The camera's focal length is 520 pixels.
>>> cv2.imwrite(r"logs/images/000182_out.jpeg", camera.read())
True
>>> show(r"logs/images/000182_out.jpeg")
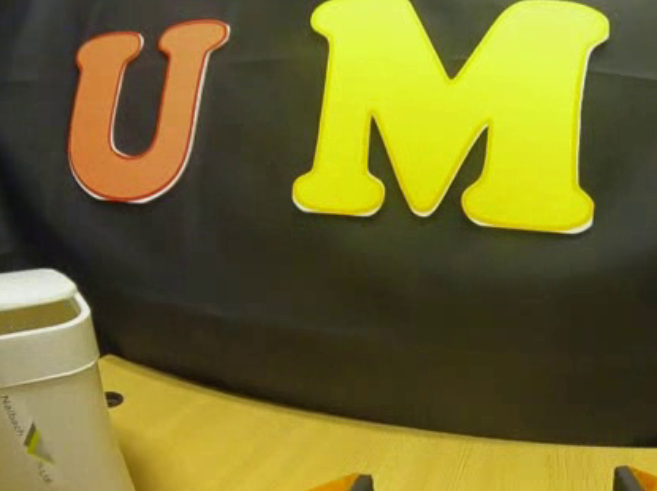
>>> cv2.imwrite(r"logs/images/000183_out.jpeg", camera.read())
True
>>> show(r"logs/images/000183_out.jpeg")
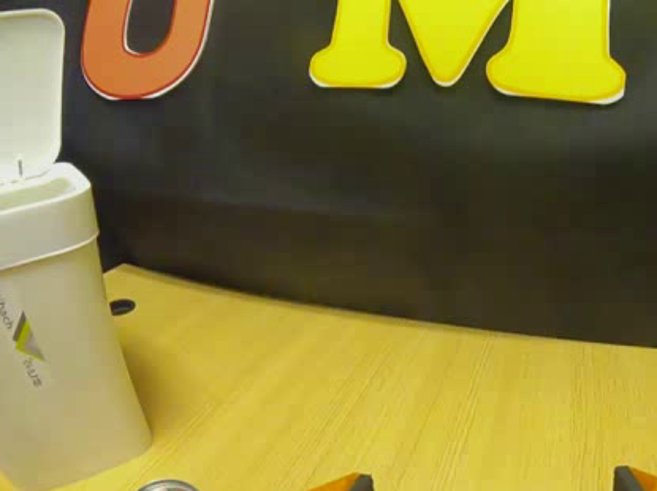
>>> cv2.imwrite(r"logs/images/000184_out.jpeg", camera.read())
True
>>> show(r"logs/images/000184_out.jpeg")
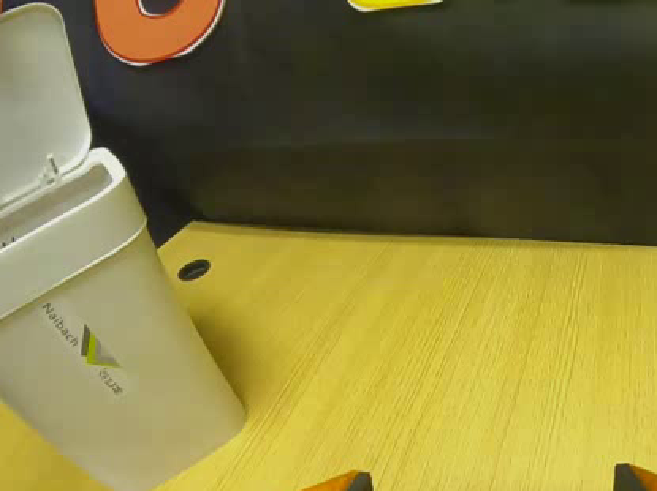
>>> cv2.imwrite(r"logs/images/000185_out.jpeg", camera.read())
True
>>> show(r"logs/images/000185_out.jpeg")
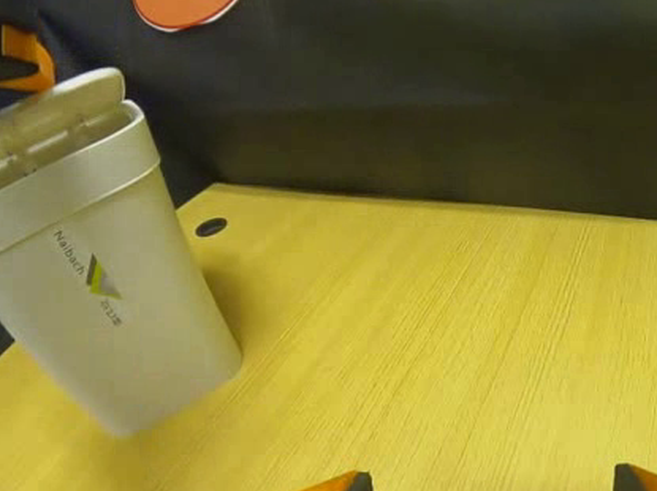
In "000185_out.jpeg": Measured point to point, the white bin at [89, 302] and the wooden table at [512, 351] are 36.1 centimetres apart.
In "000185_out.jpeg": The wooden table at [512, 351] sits 40.7 centimetres from the camera.
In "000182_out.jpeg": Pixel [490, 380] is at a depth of 59.1 centimetres.
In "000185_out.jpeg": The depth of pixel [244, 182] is 82.6 centimetres.
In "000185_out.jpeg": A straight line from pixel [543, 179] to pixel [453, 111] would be 14.1 centimetres long.
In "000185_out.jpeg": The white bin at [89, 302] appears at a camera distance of 38.4 centimetres.
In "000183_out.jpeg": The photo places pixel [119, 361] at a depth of 41.8 centimetres.
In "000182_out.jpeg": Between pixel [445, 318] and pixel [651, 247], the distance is 25.8 centimetres.
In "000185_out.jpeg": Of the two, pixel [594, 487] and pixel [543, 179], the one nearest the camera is pixel [594, 487].
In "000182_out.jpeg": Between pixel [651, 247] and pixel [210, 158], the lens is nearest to pixel [651, 247].
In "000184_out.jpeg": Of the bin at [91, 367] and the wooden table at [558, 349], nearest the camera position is the bin.
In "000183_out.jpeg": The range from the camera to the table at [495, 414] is 46.3 centimetres.
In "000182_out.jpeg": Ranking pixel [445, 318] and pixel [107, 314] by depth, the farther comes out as pixel [107, 314].
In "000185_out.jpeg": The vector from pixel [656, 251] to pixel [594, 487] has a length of 32.3 centimetres.
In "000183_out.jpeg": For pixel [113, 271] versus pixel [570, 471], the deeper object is pixel [113, 271].
